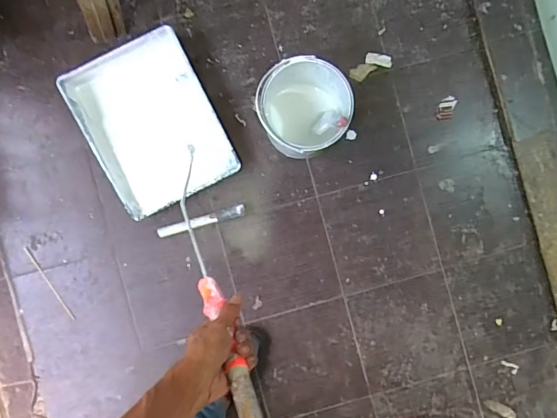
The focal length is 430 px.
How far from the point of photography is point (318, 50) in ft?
3.357

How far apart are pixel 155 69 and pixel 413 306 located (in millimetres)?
821

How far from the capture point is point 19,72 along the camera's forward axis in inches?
40.44

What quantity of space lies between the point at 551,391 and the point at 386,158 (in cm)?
70.0

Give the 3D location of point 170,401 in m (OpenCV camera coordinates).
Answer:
(-0.109, 0.195, 0.436)

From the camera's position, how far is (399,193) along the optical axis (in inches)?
40.83

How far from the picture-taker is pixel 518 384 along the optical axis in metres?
1.037

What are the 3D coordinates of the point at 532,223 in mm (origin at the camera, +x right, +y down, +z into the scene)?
(621, 36, 1031)

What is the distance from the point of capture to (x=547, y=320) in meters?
1.036

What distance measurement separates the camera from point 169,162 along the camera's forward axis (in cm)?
99.8

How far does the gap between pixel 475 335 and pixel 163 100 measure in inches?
36.86

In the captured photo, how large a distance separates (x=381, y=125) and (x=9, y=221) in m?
0.916

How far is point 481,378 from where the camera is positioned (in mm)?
1042

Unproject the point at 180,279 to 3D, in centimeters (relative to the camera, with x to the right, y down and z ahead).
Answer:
(-23.9, 17.1, 105.1)

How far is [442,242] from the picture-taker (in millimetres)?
1036

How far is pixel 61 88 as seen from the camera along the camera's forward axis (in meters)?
0.958

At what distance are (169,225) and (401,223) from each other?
0.557m

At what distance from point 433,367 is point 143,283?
0.738 metres
